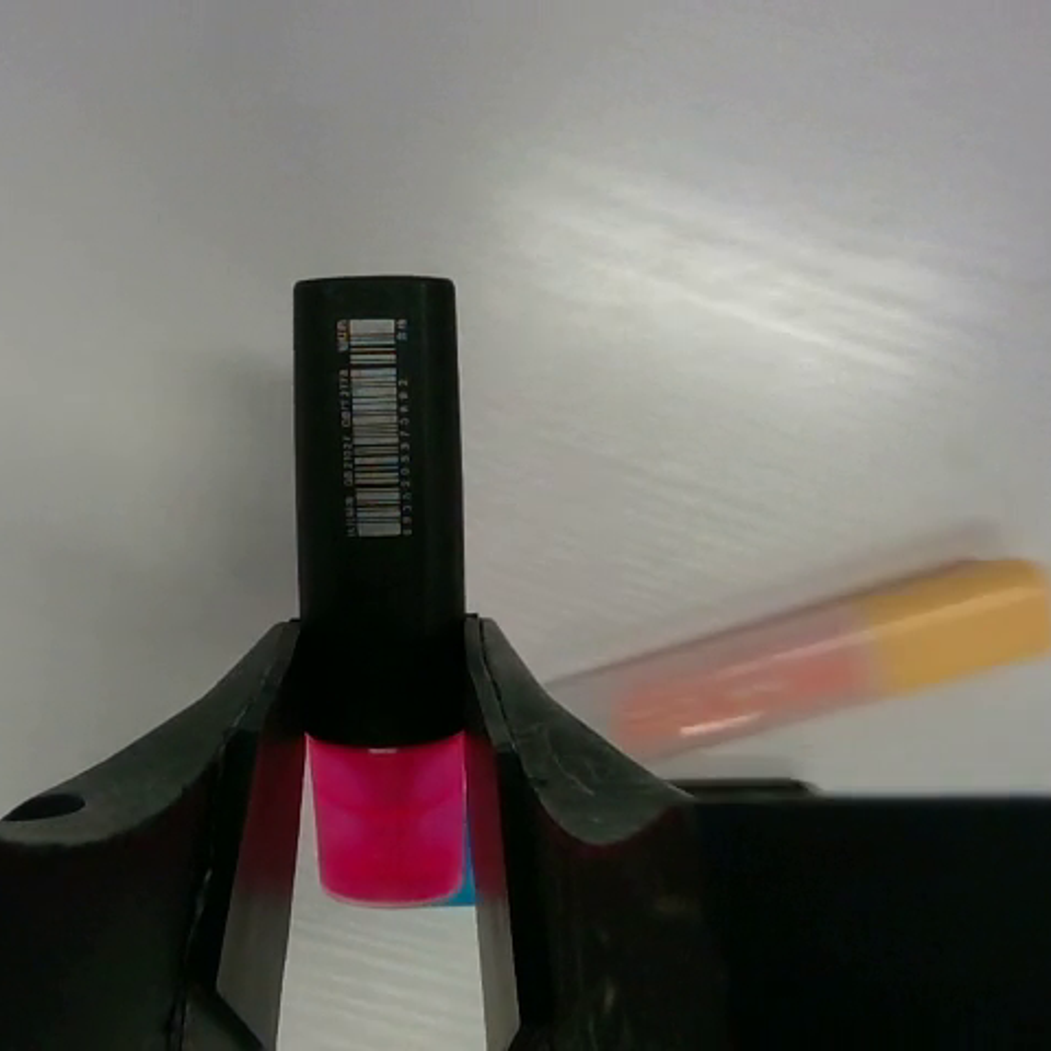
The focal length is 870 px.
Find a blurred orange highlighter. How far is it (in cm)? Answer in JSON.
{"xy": [809, 657], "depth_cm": 19.5}
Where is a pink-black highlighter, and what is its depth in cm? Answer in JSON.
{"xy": [373, 482], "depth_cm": 12.7}
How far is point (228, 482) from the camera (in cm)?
20.4
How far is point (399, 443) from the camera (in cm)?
12.7
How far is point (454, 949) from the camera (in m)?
0.22
